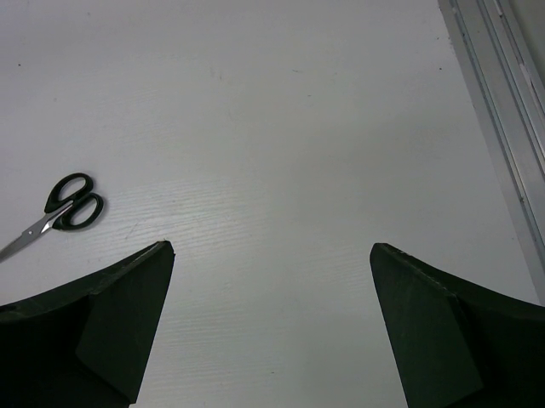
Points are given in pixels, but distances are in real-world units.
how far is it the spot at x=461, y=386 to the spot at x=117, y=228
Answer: 0.352 m or so.
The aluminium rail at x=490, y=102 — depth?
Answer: Approximately 0.356 m.
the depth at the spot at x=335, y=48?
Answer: The depth is 0.389 m.
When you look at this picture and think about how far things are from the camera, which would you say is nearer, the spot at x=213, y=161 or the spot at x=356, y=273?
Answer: The spot at x=356, y=273 is closer.
